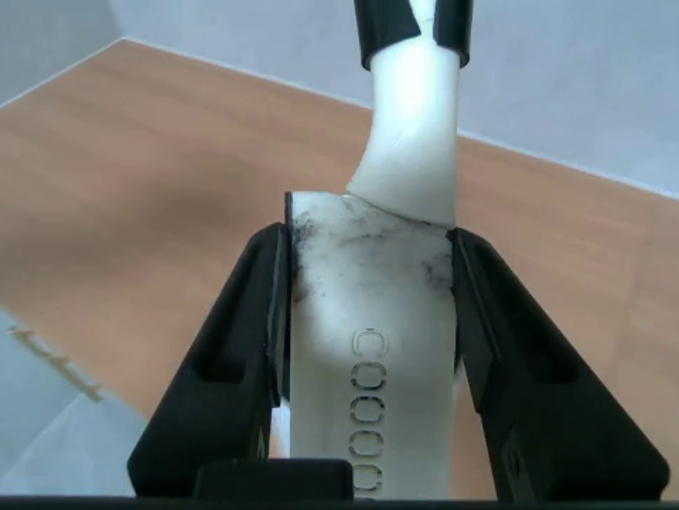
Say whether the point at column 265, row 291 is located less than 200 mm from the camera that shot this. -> yes
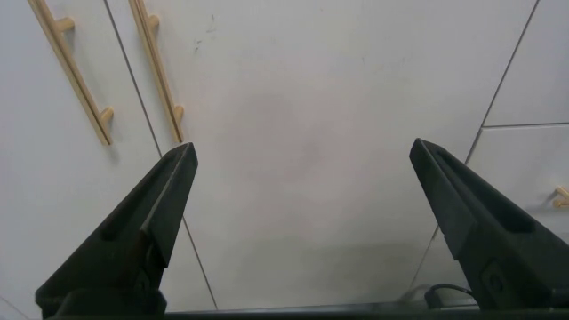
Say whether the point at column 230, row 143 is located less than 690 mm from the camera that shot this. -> yes
